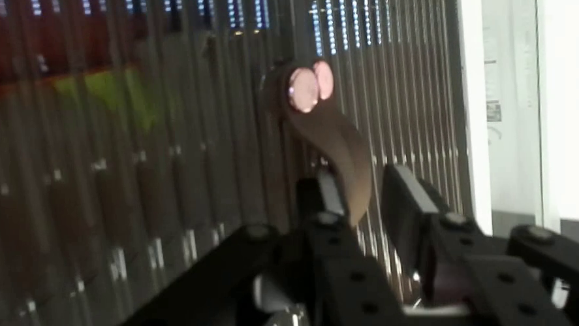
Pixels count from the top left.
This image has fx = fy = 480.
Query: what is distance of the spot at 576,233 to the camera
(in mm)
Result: 3114
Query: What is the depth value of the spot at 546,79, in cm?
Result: 142.2
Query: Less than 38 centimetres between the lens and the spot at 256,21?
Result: Yes
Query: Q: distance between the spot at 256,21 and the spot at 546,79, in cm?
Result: 146.1
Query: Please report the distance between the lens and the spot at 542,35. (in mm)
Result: 1384
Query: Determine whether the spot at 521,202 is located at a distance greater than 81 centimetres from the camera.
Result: Yes
